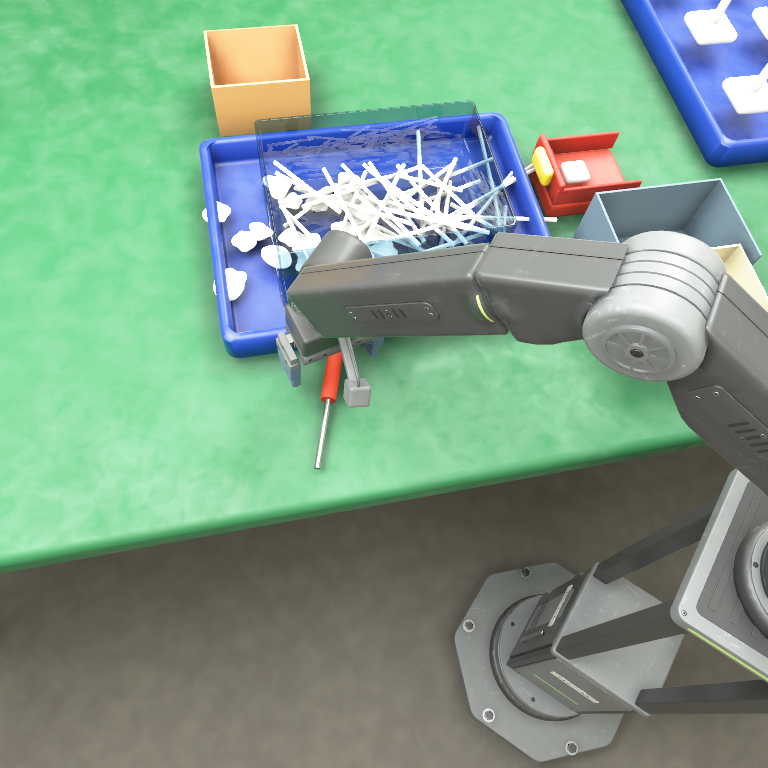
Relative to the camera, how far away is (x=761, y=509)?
0.700 meters

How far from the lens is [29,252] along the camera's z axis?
92.4cm

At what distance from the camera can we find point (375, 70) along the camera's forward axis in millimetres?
1128

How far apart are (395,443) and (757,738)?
1.196m

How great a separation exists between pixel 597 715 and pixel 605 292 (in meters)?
1.261

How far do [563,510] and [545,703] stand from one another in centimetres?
45.2

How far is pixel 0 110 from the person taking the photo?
1031 millimetres

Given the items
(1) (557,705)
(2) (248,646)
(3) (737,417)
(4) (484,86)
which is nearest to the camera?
(3) (737,417)

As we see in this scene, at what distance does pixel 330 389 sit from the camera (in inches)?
33.29

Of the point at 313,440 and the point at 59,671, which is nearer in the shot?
the point at 313,440

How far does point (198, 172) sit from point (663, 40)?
0.803 m

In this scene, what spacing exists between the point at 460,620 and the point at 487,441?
789mm

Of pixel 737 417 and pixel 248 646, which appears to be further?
pixel 248 646

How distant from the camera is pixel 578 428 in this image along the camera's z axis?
0.868 m

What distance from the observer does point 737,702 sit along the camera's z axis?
770mm

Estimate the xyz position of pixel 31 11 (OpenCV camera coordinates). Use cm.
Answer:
(-58.6, -61.9, 113.0)

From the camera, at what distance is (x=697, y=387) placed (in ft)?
1.475

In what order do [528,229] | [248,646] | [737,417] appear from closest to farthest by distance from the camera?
[737,417] → [528,229] → [248,646]

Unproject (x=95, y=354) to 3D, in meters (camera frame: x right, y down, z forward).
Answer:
(-0.367, -0.038, 0.865)

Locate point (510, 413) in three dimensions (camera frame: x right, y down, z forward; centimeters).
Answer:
(16.2, 3.8, 87.1)

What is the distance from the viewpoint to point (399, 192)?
92.8 cm

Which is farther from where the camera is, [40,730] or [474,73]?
[40,730]

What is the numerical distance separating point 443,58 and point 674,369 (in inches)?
35.74
